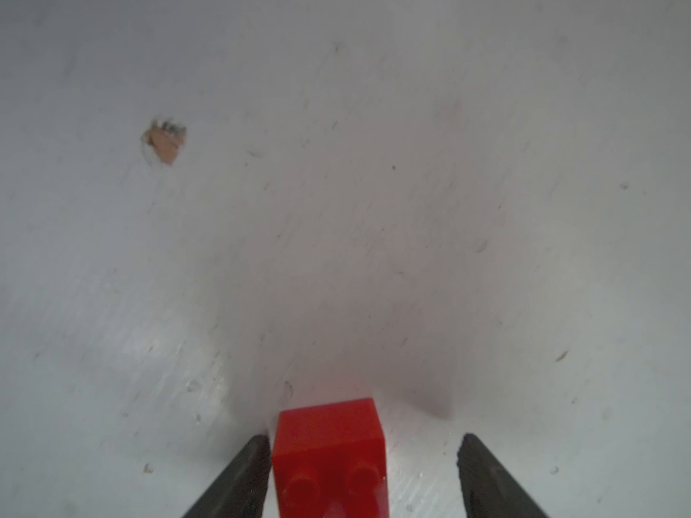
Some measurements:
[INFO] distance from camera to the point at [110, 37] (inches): 3.1
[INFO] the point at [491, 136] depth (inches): 3.6
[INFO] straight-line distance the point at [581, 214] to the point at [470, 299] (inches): 1.8
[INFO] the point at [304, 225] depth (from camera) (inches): 3.5
